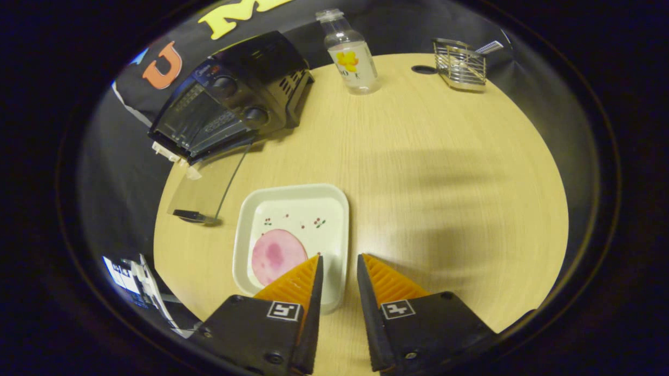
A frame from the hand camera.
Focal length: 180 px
Check which of pixel (466, 103) and the oven seen at (231, 93) is farther from the camera. Answer: pixel (466, 103)
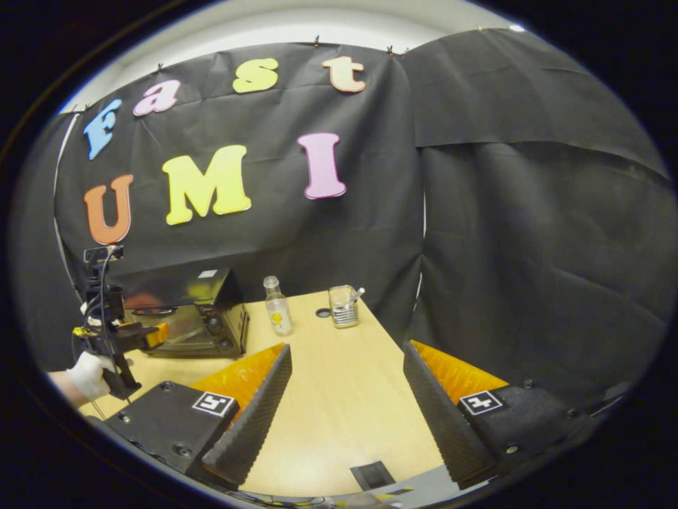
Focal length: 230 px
Check which of pixel (369, 372) and pixel (292, 199) is farther from the camera. Answer: pixel (292, 199)
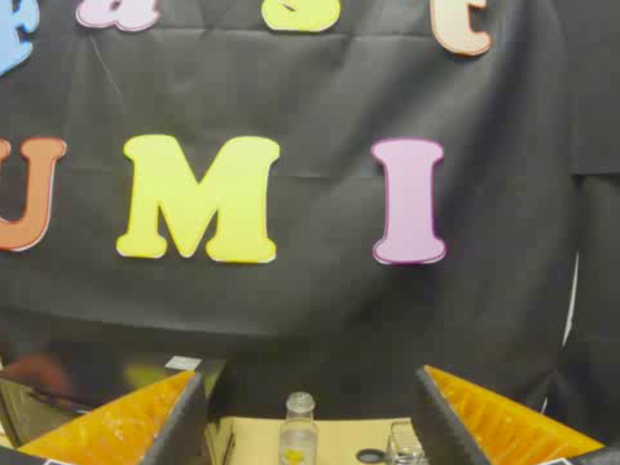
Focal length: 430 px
Check which of pixel (313, 301) and pixel (365, 433) is farther from the camera. Answer: pixel (313, 301)
